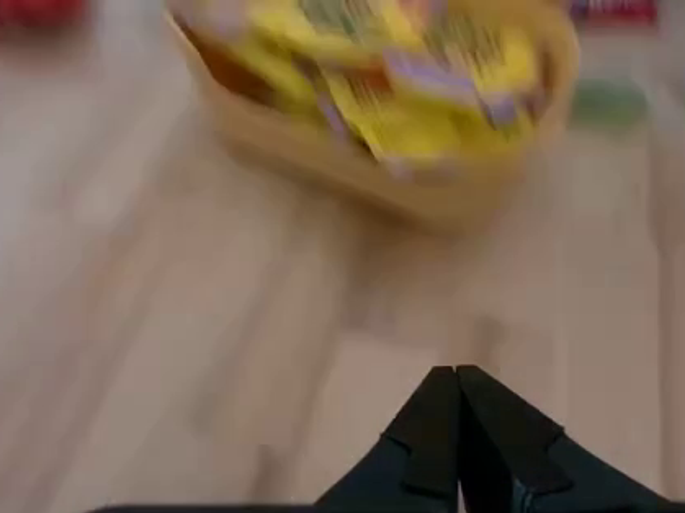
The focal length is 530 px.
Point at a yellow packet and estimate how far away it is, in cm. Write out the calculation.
Pixel: (339, 31)
Opposite edges: (259, 31), (420, 31)
Size in pixels = 420 - 259 = 161 px
Real size ~ 6.4 cm
Depth = focal length * real size / size in pixels = 530 * 6.4 / 161 = 21.1 cm
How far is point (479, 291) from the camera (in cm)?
22.5
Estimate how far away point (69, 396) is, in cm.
17.8
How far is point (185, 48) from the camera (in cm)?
19.5
